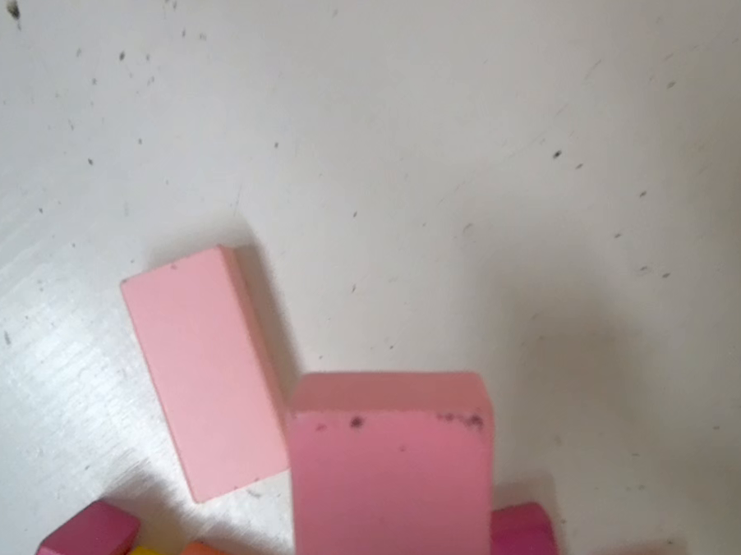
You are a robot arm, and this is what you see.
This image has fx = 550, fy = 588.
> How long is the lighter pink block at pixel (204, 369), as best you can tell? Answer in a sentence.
The overall length of the lighter pink block at pixel (204, 369) works out to 6.0 cm.
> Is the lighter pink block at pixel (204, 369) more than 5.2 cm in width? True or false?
false
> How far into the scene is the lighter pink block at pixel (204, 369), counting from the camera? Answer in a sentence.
The z-distance from the camera to the lighter pink block at pixel (204, 369) is 14.8 cm.
